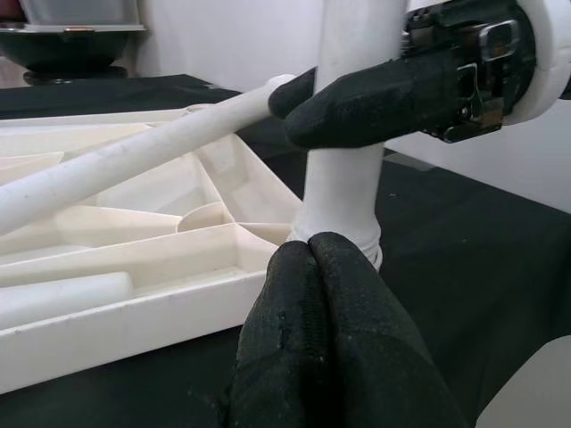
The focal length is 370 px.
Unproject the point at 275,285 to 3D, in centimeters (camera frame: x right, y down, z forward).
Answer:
(-0.3, 1.4, 7.0)

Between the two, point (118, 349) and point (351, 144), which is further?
point (118, 349)

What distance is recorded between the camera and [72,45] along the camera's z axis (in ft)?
2.794

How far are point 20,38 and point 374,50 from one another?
104.4 cm

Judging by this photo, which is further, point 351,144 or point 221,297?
point 221,297

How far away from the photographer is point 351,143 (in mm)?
126

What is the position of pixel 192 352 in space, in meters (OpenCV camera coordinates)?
(-0.050, 0.072, 0.188)

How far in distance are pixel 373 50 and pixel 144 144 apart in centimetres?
17.0

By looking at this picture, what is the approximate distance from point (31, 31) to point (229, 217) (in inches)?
35.53

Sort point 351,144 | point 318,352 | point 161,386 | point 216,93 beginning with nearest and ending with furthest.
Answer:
1. point 318,352
2. point 351,144
3. point 161,386
4. point 216,93

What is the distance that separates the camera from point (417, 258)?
0.292m

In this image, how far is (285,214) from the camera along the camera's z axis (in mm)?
253

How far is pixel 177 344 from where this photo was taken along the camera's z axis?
0.630ft

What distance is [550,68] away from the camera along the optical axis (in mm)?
127

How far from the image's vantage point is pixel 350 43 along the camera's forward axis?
0.133m

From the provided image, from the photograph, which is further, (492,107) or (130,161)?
(130,161)

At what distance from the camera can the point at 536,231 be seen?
345 millimetres

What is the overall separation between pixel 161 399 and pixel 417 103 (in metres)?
0.171

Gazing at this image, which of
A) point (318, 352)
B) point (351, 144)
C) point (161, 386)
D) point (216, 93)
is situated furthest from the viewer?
point (216, 93)

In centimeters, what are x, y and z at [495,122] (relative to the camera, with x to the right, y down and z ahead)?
(8.1, -3.6, 14.1)

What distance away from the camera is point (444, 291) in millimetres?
258

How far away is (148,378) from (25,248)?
12.5 cm

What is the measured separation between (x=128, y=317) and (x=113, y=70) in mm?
929
